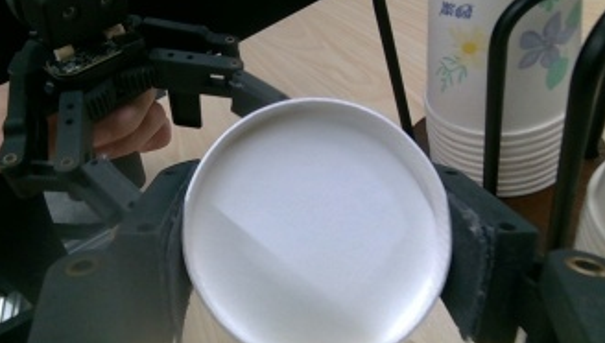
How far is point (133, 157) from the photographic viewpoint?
0.775 ft

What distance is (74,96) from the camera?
0.170 m

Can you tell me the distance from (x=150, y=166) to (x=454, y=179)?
32.6 cm

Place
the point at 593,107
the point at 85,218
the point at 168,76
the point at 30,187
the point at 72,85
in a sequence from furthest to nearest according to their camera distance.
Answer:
1. the point at 85,218
2. the point at 168,76
3. the point at 72,85
4. the point at 30,187
5. the point at 593,107

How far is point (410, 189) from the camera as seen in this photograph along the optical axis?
8.4 cm

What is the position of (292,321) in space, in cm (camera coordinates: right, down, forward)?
(-0.2, 2.9, 7.7)

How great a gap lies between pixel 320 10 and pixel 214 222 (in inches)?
17.90

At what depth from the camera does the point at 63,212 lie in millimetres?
1529

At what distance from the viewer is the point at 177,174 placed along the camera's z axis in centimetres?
8.9

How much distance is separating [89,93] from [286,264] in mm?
149

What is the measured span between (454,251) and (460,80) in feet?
0.402

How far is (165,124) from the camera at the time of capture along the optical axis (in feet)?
0.772

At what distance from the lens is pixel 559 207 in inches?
6.18

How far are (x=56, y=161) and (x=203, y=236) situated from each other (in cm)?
10.2

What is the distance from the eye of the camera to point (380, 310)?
7.9cm

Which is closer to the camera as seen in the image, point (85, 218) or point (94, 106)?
point (94, 106)

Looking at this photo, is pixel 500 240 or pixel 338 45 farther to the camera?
pixel 338 45

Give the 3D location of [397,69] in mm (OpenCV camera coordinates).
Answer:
(52, -57, 225)

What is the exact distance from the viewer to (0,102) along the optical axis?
0.217 m

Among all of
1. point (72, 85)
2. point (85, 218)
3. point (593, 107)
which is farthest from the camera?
point (85, 218)

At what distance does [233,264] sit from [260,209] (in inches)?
0.48

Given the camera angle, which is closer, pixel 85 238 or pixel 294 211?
pixel 294 211

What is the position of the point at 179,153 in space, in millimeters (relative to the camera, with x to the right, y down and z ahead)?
(-115, -17, 368)
